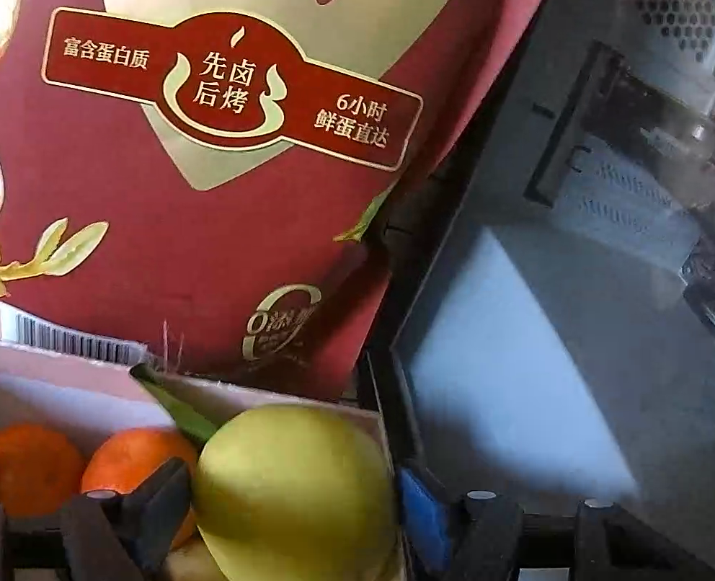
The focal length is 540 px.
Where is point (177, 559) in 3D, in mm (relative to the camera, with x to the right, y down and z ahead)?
(-60, 91, 159)

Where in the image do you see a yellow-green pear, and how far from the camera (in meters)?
(292, 505), 0.126 meters

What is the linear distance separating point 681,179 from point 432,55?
0.116 metres

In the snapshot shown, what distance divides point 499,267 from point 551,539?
0.133 metres

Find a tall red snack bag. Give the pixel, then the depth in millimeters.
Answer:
(212, 109), 150 millimeters

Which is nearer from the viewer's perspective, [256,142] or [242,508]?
[242,508]

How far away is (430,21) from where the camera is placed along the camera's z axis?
145mm

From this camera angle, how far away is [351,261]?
187 mm

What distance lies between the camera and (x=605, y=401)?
14.2cm

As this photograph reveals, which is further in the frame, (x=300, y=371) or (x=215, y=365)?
(x=300, y=371)

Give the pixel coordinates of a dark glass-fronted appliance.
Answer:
(682, 217)

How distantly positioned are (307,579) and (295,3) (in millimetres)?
156

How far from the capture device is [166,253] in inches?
6.75

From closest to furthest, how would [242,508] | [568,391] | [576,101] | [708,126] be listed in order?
1. [242,508]
2. [568,391]
3. [708,126]
4. [576,101]

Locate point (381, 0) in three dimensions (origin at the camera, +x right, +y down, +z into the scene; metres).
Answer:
(0.009, -0.084, 0.139)

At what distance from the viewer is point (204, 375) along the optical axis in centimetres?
20.1

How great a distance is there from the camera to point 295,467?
129 millimetres

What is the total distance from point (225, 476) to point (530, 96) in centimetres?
19.5

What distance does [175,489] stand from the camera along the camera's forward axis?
0.111 meters

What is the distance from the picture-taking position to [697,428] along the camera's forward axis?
14.7 centimetres
